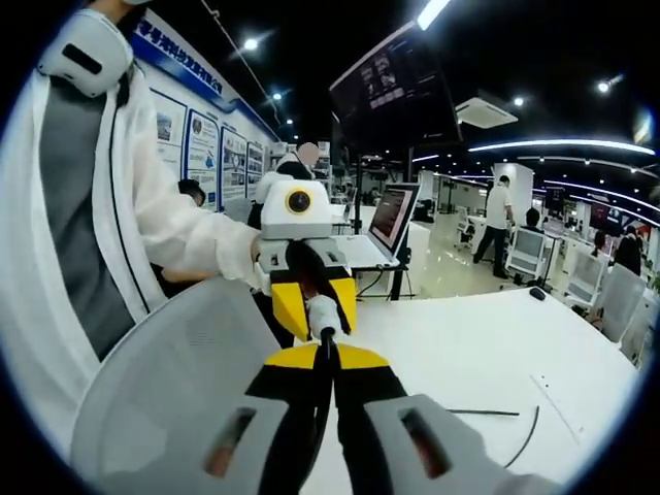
Seen from the camera, the spot at pixel <446, 306> lies at a depth of 65.4 cm.
The camera sees the spot at pixel <409, 242> at a depth of 201.0 cm.
Looking at the spot at pixel <409, 307> and the spot at pixel <394, 296>, the camera sits closer to the spot at pixel <409, 307>.
